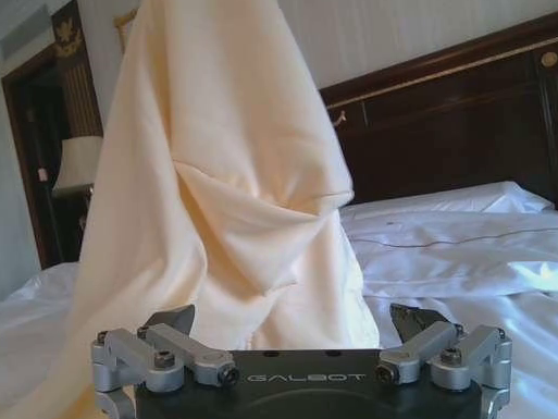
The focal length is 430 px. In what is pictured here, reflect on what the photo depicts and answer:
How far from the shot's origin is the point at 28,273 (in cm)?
343.9

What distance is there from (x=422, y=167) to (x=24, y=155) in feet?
10.421

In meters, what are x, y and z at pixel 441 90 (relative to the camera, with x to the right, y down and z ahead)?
(0.609, -0.446, 1.623)

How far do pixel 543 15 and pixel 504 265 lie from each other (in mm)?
1269

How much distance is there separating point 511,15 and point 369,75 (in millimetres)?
528

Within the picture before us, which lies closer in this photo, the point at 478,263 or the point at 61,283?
the point at 478,263

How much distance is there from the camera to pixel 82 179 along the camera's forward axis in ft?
7.985

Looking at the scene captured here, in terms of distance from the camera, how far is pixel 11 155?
345.5 centimetres

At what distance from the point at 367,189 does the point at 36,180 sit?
2.893m

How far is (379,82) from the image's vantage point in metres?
1.741

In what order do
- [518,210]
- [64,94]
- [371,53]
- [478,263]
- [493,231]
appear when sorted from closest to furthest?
[478,263]
[493,231]
[518,210]
[371,53]
[64,94]

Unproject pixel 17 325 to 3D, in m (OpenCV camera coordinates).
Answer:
(-0.619, 0.276, 0.992)

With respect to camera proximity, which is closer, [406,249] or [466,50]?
[406,249]

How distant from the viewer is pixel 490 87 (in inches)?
60.31

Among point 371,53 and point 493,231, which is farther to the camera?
point 371,53

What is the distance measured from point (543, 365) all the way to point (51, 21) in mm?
3423

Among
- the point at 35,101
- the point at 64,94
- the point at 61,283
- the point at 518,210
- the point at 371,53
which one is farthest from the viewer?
the point at 35,101

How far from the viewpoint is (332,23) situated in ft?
6.099

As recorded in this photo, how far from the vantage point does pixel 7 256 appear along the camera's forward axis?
3.323 meters

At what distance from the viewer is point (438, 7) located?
5.344 feet

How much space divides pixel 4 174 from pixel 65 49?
1228mm

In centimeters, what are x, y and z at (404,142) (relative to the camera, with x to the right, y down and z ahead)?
(49.9, -27.0, 172.4)

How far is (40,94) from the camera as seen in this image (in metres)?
3.557
